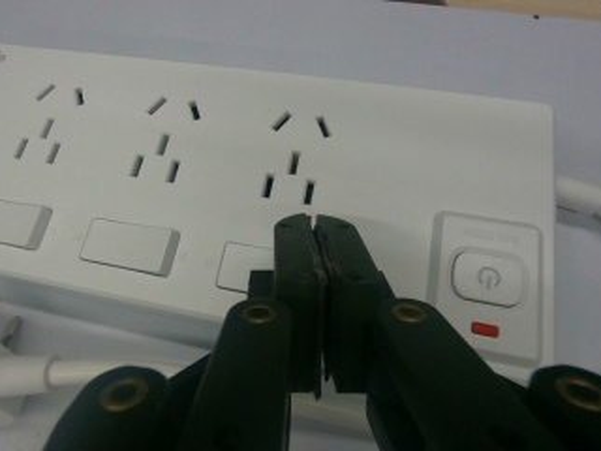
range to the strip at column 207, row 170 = 128 mm
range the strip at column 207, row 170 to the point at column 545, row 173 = 100 mm
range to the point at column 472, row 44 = 170 mm
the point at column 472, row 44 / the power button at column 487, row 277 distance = 107 mm
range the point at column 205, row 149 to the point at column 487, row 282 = 91 mm
